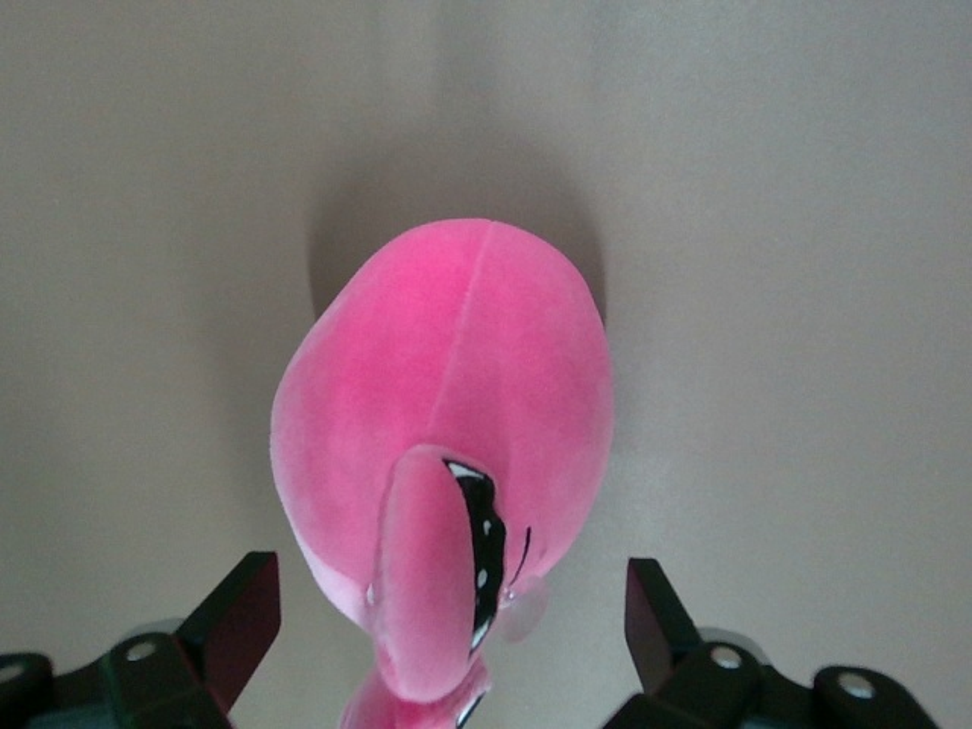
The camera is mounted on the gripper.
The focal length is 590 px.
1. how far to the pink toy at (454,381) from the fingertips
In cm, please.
6.0 centimetres.
